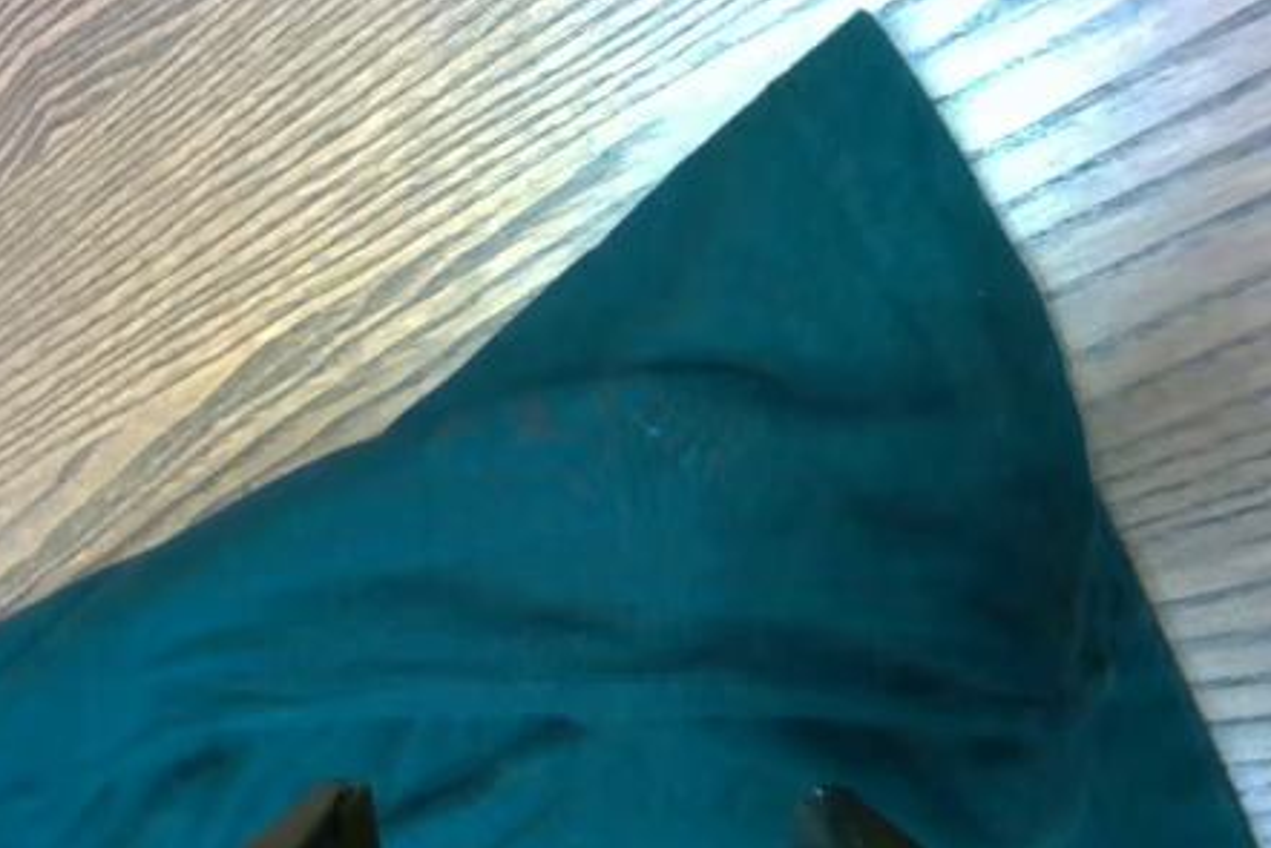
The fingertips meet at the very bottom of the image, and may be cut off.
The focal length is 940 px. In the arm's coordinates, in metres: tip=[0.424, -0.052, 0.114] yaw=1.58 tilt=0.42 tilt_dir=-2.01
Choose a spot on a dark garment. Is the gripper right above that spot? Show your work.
Dark garment: at (711, 570)
Spot straight below the gripper: (786, 528)
Offset right in the picture ~ -0.016 m
Offset up in the picture ~ -0.011 m
Picture right, in the arm's axes = (cos(yaw), sin(yaw)) = (cos(1.58), sin(1.58)) = (-0.009, 1.000)
Picture up, in the arm's axes = (-sin(yaw), cos(yaw)) = (-1.000, -0.009)
Move = offset right * picture right + offset up * picture up = -0.016 * (-0.009, 1.000) + (-0.011) * (-1.000, -0.009) = (0.011, -0.016) m
New position = tip + move = (0.424, -0.052) + (0.011, -0.016) = (0.435, -0.068) m
Distance to move = sqrt(0.011**2 + (-0.016)**2) = 0.019 m
Lined up (within 0.02 m)? 0.019 < 0.02, so yes
